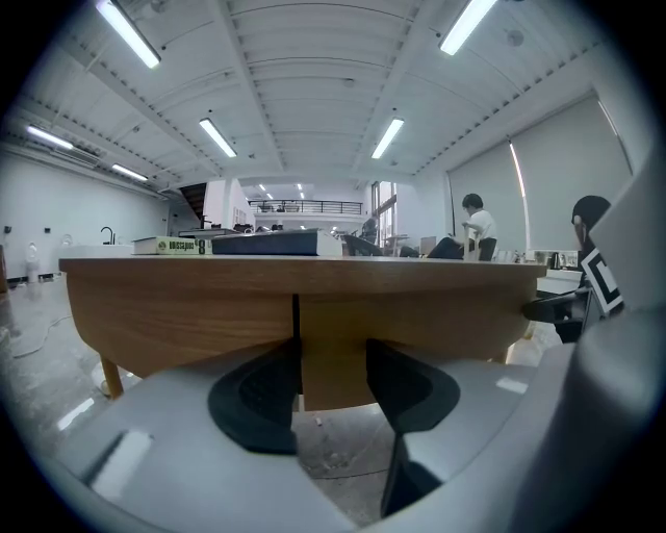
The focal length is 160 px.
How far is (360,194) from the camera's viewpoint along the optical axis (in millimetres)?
5805

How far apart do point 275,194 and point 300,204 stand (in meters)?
1.051

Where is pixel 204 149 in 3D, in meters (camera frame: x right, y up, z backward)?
(-2.955, 2.667, -2.546)

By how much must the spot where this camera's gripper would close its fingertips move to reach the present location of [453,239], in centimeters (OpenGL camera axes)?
(143.2, 34.1, -147.7)

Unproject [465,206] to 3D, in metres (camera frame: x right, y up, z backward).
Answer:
(1.489, 0.641, -1.382)

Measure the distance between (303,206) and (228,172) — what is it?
2833mm

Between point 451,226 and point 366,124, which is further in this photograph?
point 451,226

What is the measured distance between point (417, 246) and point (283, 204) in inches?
191.18

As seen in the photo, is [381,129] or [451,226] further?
[451,226]

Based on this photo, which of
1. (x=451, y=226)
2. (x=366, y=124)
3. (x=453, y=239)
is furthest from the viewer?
(x=451, y=226)

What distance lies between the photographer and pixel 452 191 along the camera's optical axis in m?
3.006

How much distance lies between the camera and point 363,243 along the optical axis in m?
1.443

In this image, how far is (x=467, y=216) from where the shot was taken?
2656 mm

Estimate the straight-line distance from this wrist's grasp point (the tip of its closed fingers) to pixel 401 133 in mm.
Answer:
3821

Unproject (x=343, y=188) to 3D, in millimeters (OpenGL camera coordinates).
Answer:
(459, 2885, -5673)

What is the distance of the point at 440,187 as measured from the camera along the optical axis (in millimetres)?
3162

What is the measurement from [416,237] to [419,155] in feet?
7.353

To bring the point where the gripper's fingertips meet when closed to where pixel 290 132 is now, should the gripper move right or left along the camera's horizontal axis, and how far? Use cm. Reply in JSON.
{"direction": "left", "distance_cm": 83.2}

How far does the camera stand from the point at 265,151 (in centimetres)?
309.4

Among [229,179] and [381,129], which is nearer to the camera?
[381,129]

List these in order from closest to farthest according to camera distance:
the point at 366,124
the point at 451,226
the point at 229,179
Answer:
the point at 366,124
the point at 451,226
the point at 229,179

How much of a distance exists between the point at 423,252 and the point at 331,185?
398.5 centimetres

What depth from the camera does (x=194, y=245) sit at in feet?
0.986

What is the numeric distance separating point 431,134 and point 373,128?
47.93 inches

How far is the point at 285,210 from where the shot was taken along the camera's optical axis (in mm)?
5689

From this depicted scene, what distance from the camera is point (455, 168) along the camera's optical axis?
2.774 meters
